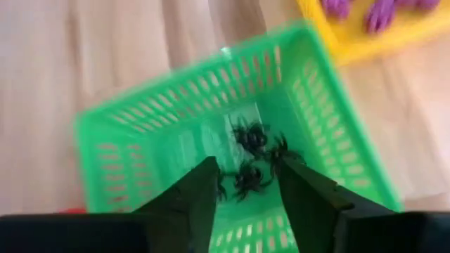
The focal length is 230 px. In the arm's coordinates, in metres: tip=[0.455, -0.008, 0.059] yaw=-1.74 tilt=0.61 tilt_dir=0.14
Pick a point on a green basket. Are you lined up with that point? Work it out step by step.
Green basket: at (176, 120)
Where the gripper would land if it went straight down: (261, 168)
Error right in the image ≈ -0.064 m
Error up in the image ≈ 0.036 m
Image right, in the arm's axes = (cos(yaw), sin(yaw)) = (cos(-1.74), sin(-1.74)) = (-0.168, -0.986)
Image up, in the arm's axes = (-sin(yaw), cos(yaw)) = (0.986, -0.168)
Move = error right × image right + error up × image up = -0.064 × (-0.168, -0.986) + 0.036 × (0.986, -0.168) = (0.046, 0.057) m
Goal = tip + move = (0.455, -0.008) + (0.046, 0.057) = (0.501, 0.049) m
Length of the move = √(0.046² + 0.057²) = 0.073 m
Lined up (within 0.02 m)? 0.073 ≥ 0.02, so no
